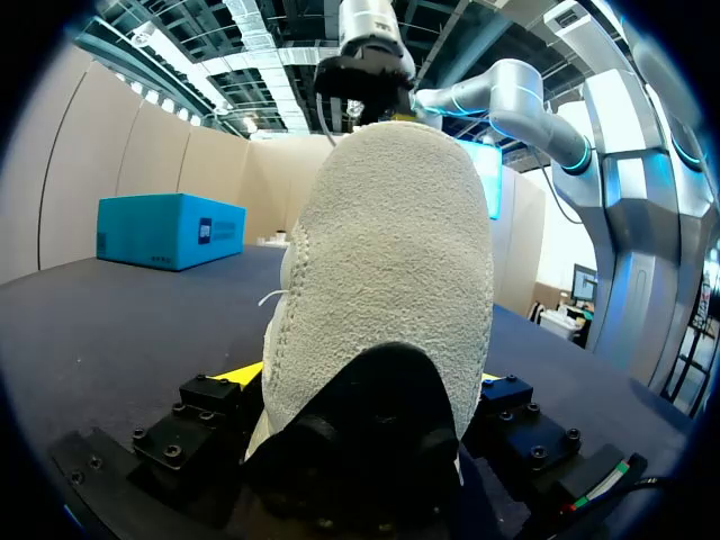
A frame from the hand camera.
greater camera distance (point x=231, y=163, point x=486, y=177):
Point x=231, y=163
farther from lens, point x=230, y=244 or point x=555, y=330:
Point x=555, y=330
direct distance point x=230, y=244–point x=509, y=171:
8.8ft
point x=224, y=107 distance to camera:
11.8ft
sensor-to-point x=509, y=171 distance:
6.7ft
sensor-to-point x=266, y=160 distance:
7.4ft
